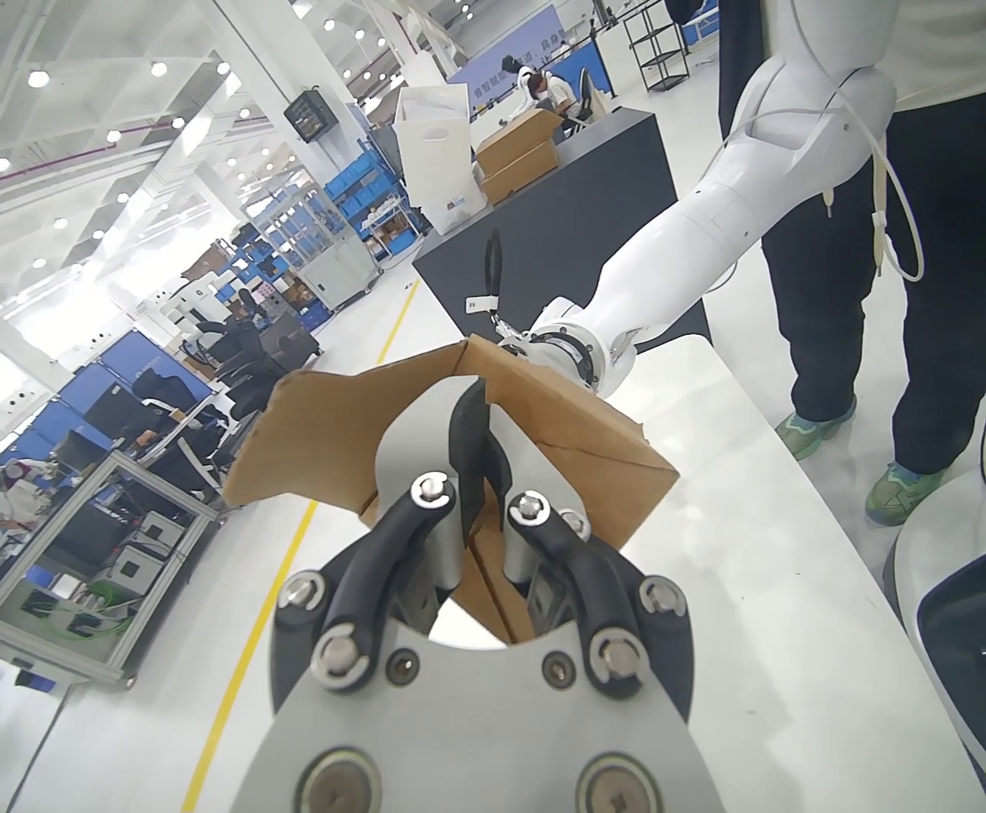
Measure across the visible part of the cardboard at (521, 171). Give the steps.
Real span ≈ 21.5 cm
Opposite edges: (485, 194), (556, 150)
Span in pixels = sqrt((556 - 485)^2 + (194 - 150)^2) = 84 px
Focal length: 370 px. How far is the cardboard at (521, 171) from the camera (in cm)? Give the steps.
Depth = focal length * real span / span in pixels = 370 * 21.5 / 84 = 94.7 cm
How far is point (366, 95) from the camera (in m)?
6.36
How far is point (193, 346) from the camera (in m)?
4.11
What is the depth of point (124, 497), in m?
2.95
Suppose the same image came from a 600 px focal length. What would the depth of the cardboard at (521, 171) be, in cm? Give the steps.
Depth = focal length * real span / span in pixels = 600 * 21.5 / 84 = 153.6 cm
